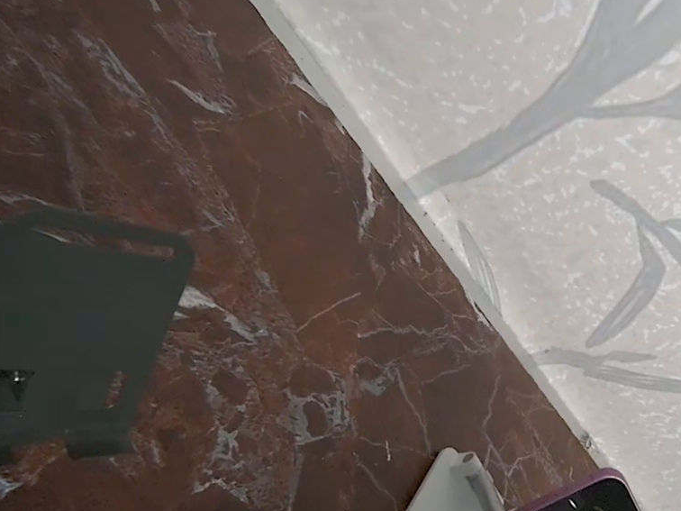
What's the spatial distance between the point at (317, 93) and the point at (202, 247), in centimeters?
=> 14.9 centimeters
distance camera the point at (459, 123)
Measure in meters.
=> 0.456 meters
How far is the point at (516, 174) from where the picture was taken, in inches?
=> 18.1 inches
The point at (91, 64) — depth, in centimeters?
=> 34.0 centimeters
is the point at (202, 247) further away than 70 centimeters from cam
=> nope
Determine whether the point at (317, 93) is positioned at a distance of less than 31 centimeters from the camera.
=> nope
